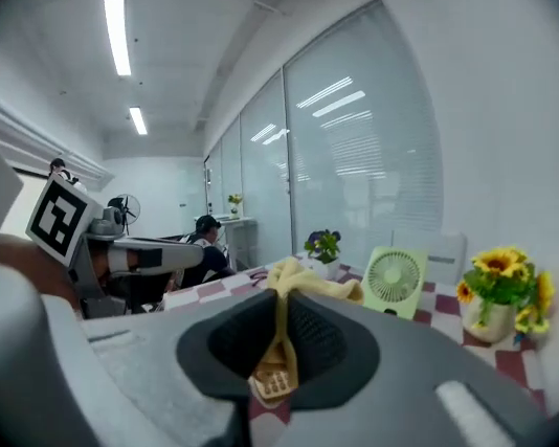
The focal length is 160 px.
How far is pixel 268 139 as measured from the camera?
5.035 ft

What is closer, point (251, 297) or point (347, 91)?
point (251, 297)

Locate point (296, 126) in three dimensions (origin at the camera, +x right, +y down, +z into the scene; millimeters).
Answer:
(144, -825, 1193)

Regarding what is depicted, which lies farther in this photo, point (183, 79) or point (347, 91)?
point (183, 79)

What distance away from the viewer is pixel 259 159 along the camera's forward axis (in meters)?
1.74

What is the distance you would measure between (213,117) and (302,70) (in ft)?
9.97

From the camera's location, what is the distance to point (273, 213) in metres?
1.63

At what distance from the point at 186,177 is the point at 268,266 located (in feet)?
14.81

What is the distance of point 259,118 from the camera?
1640mm

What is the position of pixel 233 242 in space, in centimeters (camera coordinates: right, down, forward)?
(-67.5, 28.4, 230.0)

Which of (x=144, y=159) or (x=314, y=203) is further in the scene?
(x=144, y=159)

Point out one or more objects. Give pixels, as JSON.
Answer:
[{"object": "yellow cloth", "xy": [304, 280]}, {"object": "calculator", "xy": [272, 383]}]

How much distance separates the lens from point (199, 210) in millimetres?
4229

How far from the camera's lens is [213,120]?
10.365 ft

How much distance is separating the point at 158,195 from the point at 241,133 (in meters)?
3.13

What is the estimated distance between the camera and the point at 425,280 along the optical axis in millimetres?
241

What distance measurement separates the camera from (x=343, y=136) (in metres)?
0.88

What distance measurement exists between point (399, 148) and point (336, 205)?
1.696 feet
